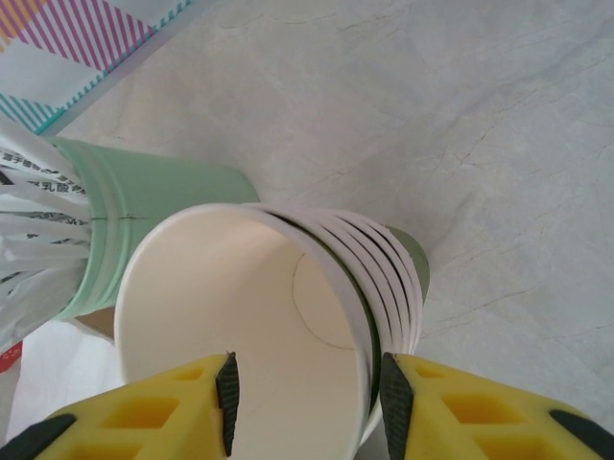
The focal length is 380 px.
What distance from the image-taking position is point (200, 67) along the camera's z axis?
350 millimetres

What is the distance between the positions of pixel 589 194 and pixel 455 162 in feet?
0.257

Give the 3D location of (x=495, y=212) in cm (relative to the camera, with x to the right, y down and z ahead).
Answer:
(12.6, -1.2, 24.4)

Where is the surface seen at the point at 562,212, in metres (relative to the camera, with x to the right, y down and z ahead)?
(0.158, -0.012, 0.227)

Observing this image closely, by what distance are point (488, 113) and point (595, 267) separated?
0.373ft

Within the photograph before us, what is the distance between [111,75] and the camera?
0.412 meters

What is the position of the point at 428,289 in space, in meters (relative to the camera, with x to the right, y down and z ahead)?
(0.089, 0.041, 0.265)

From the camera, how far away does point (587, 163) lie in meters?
0.221

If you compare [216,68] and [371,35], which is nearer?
[371,35]

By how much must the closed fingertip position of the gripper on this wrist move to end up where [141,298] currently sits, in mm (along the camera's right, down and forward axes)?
(-56, -12, 35)

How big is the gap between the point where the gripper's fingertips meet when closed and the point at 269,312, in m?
0.090

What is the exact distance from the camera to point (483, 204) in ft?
0.811

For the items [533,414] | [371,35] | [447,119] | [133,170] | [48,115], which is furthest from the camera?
[48,115]

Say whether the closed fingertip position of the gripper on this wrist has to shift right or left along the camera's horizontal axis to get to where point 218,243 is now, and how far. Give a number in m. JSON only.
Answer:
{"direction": "left", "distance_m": 0.032}

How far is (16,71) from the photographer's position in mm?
386

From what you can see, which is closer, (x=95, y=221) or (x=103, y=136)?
(x=95, y=221)

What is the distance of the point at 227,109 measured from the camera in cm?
33.7

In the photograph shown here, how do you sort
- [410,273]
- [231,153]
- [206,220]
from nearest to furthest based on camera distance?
1. [206,220]
2. [410,273]
3. [231,153]

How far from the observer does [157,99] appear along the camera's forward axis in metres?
0.376

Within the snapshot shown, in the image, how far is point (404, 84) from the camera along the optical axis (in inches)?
10.50

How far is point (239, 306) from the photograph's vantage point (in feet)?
0.552

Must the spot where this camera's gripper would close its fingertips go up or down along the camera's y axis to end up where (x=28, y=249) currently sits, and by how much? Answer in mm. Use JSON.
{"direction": "up", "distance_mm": 27}

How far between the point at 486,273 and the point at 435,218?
0.162 ft

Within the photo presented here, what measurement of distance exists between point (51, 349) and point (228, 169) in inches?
10.22

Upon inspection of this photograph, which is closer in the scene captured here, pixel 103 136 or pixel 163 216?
pixel 163 216

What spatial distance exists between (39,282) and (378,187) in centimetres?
21.3
